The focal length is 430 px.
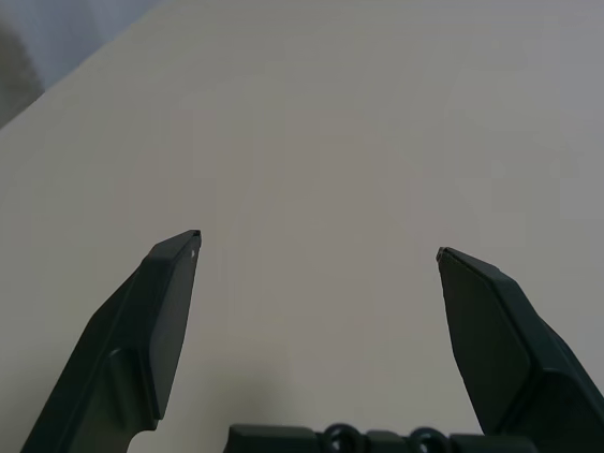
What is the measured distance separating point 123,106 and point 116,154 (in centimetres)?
7.5

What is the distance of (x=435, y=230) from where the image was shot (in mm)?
255

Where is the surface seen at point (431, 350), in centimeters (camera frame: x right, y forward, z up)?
(6.1, 20.1, -5.8)

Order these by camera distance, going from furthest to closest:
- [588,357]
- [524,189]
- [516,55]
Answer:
[516,55], [524,189], [588,357]

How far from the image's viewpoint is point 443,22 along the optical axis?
0.47 metres

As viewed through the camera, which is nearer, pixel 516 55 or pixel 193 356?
pixel 193 356

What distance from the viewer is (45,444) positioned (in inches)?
2.30

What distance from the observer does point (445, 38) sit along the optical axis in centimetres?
44.3

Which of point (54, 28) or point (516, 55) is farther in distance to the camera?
point (54, 28)

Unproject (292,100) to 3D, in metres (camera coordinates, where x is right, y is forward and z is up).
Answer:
(-0.009, 0.368, 0.109)

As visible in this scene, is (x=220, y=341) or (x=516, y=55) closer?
(x=220, y=341)

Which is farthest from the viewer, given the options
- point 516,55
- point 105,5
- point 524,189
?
point 105,5

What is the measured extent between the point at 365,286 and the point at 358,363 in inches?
1.78

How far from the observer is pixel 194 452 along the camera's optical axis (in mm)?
172

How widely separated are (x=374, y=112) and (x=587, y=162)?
15.3cm

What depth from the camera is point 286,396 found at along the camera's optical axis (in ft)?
0.61

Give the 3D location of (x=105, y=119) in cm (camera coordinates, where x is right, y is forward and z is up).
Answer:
(-17.1, 36.3, 9.3)

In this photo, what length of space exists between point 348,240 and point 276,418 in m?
0.11

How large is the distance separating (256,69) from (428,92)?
164 mm

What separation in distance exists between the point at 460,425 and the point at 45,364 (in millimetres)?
194

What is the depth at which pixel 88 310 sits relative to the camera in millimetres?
222

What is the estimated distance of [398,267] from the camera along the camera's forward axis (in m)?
0.24

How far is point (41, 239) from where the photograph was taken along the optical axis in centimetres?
26.2
